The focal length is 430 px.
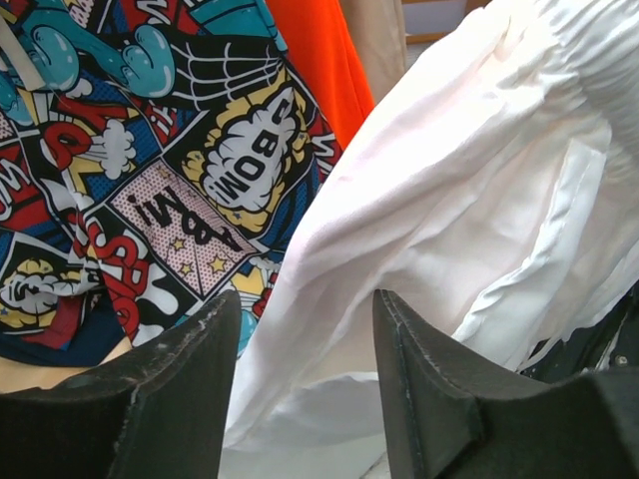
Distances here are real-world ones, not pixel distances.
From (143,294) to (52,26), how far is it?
242 millimetres

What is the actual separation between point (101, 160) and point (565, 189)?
16.26 inches

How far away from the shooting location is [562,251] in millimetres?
136

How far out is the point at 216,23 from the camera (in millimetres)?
284

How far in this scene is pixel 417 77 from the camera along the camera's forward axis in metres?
0.12

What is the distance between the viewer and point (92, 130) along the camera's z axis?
0.40 metres

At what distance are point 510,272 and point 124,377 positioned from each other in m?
0.12

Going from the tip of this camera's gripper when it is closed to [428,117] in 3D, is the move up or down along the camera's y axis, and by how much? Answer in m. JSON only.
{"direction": "up", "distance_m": 0.055}

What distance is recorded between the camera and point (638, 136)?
0.439 ft

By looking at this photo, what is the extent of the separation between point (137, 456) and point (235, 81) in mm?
291

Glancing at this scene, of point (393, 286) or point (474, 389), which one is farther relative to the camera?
point (393, 286)

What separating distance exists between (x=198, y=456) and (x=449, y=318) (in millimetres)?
91

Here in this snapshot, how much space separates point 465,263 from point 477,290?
1.0cm

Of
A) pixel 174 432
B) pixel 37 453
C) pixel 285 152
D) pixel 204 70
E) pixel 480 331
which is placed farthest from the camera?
pixel 285 152

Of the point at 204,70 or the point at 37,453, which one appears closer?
the point at 37,453

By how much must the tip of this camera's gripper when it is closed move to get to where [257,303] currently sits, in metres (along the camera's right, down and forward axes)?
(-0.064, 0.050, 0.323)

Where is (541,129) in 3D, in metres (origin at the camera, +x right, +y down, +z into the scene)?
(0.066, -0.033, 0.125)

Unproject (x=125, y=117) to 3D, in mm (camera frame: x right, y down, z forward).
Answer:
(-178, -112, 400)

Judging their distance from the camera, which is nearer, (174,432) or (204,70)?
(174,432)

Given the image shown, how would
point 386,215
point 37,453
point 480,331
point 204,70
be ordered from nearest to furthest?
point 37,453, point 386,215, point 480,331, point 204,70

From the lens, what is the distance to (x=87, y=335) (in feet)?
1.59

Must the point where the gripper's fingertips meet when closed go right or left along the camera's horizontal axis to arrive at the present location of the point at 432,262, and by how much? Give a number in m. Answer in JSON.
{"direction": "right", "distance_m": 0.040}

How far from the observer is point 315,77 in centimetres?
40.2

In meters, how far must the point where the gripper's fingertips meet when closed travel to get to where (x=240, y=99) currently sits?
0.22

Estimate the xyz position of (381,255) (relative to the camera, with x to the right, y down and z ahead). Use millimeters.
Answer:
(20, 5, 135)

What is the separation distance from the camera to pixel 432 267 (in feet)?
0.46

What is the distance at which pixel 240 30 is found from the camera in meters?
0.29
